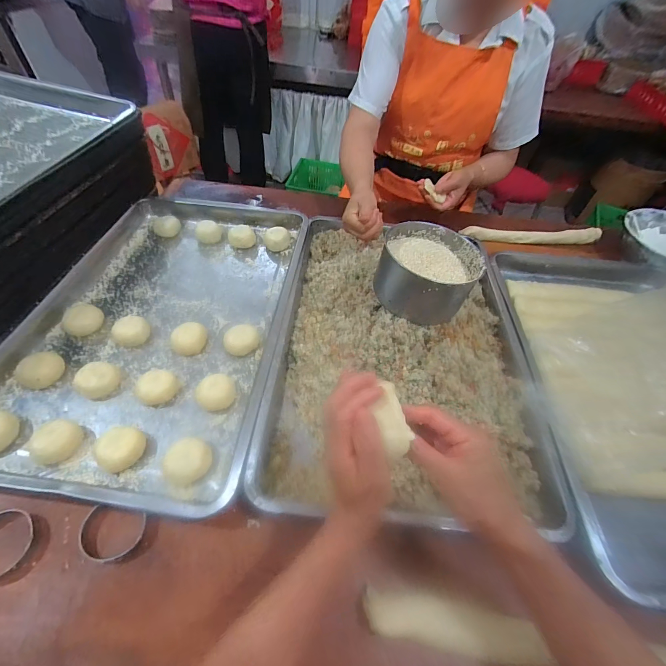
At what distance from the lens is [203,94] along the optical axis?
5.110 ft

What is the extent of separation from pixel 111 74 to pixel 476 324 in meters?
2.488

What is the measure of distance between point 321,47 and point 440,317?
262.3 centimetres

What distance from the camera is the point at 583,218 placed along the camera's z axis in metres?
2.087

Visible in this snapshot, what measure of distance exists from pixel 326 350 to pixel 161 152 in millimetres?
1662

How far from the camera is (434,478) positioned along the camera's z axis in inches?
10.32

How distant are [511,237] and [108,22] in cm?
227.3

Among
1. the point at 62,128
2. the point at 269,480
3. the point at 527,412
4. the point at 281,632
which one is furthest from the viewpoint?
the point at 62,128

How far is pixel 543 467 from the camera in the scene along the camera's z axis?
16.79 inches

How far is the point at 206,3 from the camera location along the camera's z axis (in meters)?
1.307

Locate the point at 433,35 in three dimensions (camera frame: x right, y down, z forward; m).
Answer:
(0.218, -0.643, 0.710)

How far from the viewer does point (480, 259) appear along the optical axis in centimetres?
45.5

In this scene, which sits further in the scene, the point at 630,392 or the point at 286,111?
the point at 286,111

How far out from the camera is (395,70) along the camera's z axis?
0.740m

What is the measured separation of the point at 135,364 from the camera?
0.513 m

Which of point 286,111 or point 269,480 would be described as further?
point 286,111

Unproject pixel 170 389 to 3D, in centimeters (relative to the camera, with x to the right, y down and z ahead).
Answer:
(-23.7, 8.3, 47.9)

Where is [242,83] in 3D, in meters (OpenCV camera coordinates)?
(-0.427, -1.176, 1.550)

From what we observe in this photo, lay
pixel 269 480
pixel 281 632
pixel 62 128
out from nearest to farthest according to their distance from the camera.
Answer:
1. pixel 281 632
2. pixel 269 480
3. pixel 62 128

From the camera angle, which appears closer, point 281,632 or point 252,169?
point 281,632

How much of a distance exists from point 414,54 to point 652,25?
6.774 feet

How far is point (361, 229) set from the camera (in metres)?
0.592

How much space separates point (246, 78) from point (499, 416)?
5.926 ft
